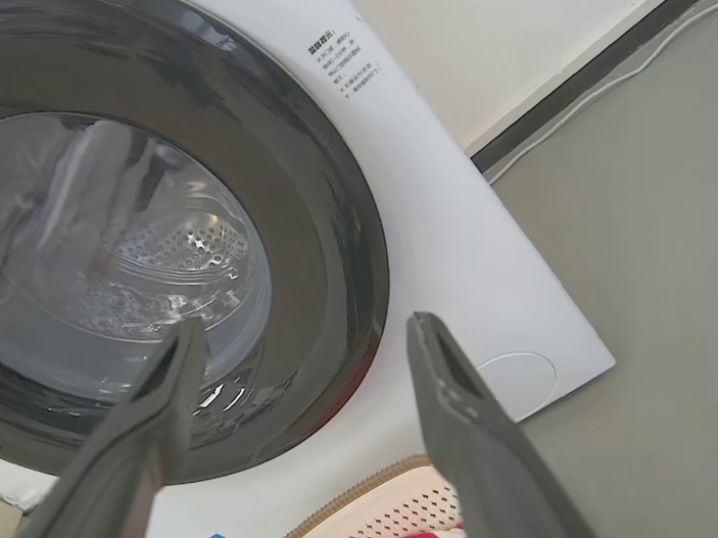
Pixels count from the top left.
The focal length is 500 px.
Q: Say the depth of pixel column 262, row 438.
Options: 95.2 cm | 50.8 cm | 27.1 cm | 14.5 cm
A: 50.8 cm
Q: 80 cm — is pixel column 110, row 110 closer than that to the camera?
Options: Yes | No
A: Yes
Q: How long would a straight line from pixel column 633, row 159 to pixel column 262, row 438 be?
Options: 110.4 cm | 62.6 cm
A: 62.6 cm
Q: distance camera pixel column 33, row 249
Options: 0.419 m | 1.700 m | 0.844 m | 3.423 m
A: 0.419 m
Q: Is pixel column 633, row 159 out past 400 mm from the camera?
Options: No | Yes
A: Yes
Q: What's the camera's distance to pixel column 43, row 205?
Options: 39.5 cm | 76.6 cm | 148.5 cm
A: 39.5 cm
